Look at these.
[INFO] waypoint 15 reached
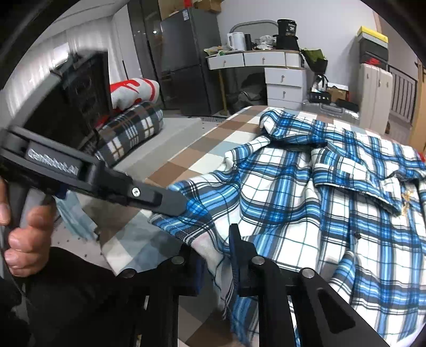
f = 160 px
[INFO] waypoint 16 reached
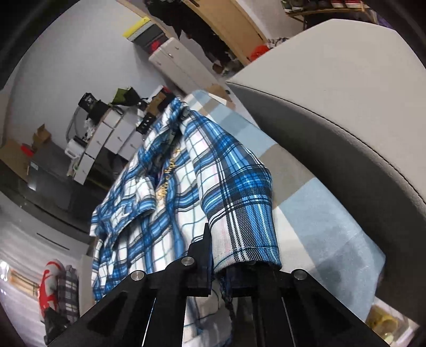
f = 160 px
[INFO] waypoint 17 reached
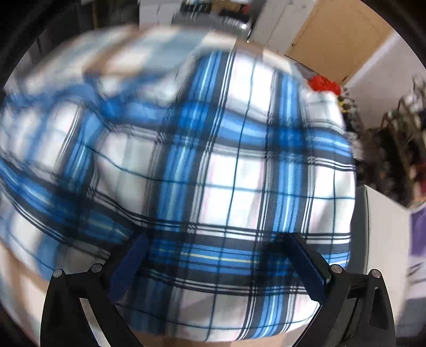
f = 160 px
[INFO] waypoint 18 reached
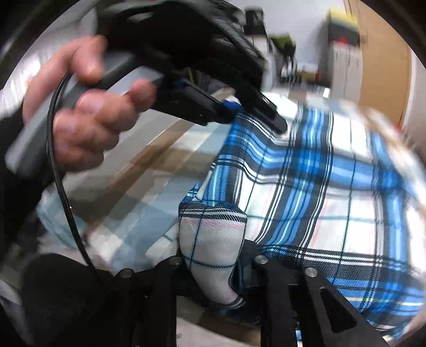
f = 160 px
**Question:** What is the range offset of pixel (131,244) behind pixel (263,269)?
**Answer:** About 6.4 centimetres.

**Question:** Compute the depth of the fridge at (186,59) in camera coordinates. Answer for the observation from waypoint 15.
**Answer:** About 152.4 centimetres.

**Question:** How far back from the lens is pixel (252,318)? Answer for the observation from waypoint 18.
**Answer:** About 7.6 centimetres.

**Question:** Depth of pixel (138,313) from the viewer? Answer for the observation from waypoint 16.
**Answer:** About 4.5 centimetres.

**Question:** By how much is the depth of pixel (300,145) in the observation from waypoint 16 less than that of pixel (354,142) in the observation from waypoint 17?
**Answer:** 66.8 centimetres.

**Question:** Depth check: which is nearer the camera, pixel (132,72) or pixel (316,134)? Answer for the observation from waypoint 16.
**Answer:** Pixel (316,134).

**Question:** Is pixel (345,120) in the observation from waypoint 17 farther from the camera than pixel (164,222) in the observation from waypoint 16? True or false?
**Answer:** True.

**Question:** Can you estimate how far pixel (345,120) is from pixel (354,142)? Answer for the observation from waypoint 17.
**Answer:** About 18.1 centimetres.

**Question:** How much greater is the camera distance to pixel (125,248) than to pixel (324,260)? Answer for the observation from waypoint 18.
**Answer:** About 4.9 centimetres.

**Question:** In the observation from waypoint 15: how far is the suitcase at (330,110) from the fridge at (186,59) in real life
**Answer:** About 165.7 centimetres.

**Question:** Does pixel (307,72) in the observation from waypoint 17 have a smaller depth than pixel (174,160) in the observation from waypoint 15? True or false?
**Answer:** False.

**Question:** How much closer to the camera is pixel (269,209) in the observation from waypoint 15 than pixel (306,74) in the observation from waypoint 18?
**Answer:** 76.4 centimetres.

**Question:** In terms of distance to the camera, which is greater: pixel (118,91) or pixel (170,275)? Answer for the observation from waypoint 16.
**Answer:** Pixel (118,91).

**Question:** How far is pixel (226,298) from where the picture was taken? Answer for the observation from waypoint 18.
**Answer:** About 7.5 centimetres.

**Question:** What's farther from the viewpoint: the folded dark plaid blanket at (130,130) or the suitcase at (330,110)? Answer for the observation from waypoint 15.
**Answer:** The suitcase.

